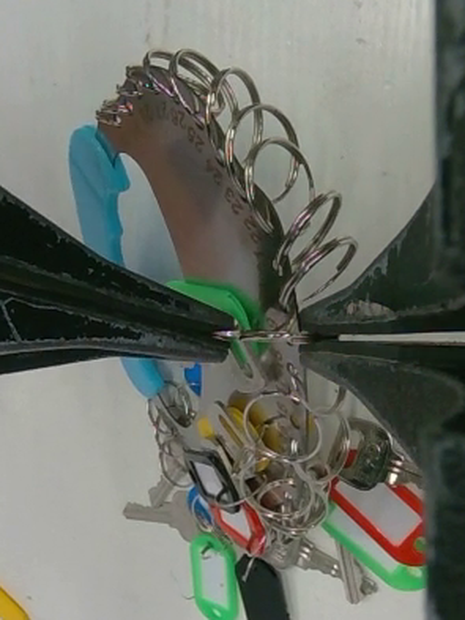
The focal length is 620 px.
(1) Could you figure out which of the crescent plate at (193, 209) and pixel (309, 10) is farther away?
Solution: pixel (309, 10)
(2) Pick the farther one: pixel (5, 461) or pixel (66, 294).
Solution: pixel (5, 461)
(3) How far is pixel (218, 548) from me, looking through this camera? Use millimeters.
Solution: 263
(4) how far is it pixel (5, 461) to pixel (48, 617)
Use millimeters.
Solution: 98
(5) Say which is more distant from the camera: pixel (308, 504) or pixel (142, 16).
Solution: pixel (142, 16)
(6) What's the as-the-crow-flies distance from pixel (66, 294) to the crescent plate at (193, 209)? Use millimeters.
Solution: 45
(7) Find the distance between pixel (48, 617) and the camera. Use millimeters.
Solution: 347
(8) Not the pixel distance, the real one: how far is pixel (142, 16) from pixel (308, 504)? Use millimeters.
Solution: 178
